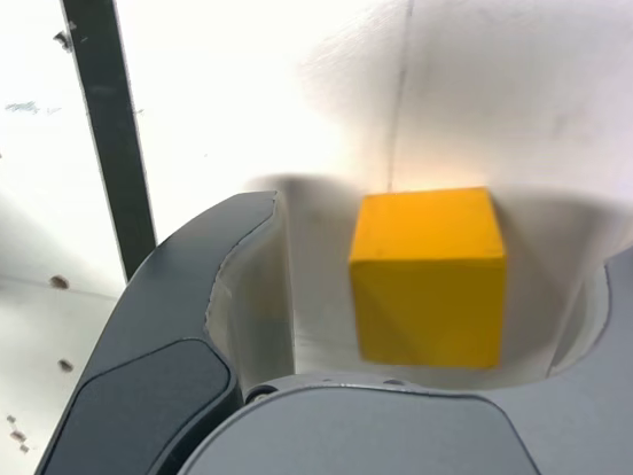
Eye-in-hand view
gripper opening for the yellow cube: 1.6 inches
